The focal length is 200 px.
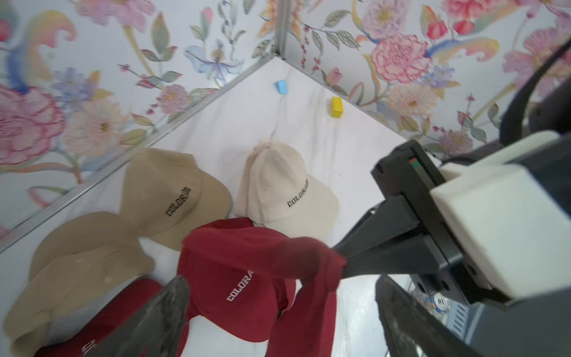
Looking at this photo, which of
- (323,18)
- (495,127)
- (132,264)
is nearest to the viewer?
(132,264)

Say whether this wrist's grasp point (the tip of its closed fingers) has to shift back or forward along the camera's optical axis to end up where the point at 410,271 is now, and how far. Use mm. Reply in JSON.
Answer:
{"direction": "forward", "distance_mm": 26}

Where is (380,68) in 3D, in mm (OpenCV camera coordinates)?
(314, -319, 645)

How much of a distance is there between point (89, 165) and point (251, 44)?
1.945 ft

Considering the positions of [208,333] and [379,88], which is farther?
[379,88]

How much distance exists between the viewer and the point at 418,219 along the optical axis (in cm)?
12.5

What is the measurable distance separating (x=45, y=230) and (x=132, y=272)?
0.241 meters

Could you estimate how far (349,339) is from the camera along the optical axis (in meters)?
0.397

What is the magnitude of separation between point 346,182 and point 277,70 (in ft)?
1.528

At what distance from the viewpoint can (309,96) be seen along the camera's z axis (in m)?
0.698

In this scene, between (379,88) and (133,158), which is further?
(379,88)

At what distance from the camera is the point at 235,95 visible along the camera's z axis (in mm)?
656

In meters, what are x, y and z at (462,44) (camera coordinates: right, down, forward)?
(0.446, -0.301, 0.497)

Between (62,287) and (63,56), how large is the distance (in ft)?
1.185

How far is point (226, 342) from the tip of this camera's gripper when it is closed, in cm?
38.1

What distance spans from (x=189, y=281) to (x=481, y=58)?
2.587 ft

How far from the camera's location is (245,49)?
2.317ft

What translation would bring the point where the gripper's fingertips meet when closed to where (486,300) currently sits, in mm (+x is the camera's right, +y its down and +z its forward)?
(118, 18, 21)

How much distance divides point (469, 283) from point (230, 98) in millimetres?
662

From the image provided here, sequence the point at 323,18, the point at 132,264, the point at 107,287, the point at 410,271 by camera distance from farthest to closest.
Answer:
the point at 323,18 > the point at 132,264 > the point at 107,287 > the point at 410,271

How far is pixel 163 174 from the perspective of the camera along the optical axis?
404 millimetres

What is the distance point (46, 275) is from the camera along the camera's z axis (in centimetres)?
29.8

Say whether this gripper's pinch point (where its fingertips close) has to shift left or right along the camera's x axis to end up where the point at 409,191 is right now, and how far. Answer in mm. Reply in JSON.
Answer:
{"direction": "right", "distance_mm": 82}

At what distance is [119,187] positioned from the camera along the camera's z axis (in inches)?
18.73

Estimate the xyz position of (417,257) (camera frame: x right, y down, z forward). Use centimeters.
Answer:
(8.0, 4.7, 12.0)

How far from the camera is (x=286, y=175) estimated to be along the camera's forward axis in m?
0.425

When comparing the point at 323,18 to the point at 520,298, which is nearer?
the point at 520,298
